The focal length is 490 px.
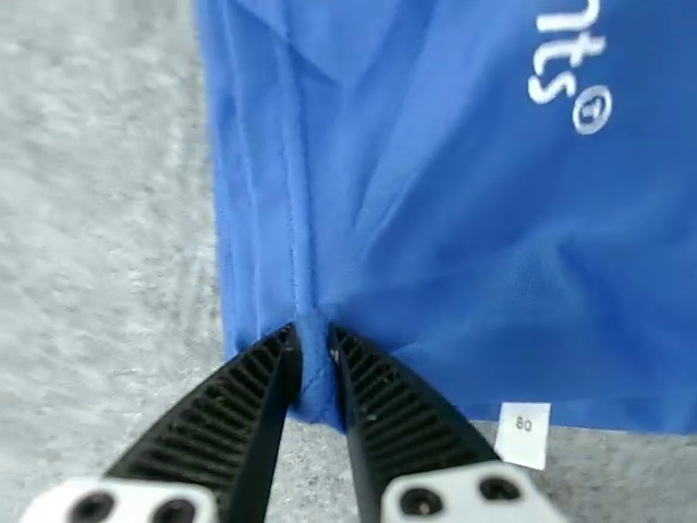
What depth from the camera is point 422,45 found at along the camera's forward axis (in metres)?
0.129

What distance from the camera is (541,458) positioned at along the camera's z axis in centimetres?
18.5

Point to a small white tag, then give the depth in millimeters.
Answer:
(523, 430), 174 millimeters

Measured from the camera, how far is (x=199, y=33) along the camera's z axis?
13.6 centimetres

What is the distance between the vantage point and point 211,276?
0.542ft

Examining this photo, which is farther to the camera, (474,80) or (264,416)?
(474,80)

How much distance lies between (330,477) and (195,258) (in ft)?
0.330

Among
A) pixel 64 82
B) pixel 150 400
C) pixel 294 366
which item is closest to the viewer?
pixel 294 366

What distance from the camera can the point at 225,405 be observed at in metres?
0.098

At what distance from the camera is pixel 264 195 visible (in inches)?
5.58

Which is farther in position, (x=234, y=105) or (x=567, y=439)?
(x=567, y=439)

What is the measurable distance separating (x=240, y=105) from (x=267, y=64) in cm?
1.3

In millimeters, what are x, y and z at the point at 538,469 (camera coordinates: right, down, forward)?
(76, 80, 187)

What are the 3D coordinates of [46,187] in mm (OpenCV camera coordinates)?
(-89, -21, 154)

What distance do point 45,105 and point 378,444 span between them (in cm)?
13.4

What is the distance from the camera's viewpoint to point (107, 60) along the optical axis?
0.142 m

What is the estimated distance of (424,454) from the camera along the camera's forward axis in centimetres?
8.5
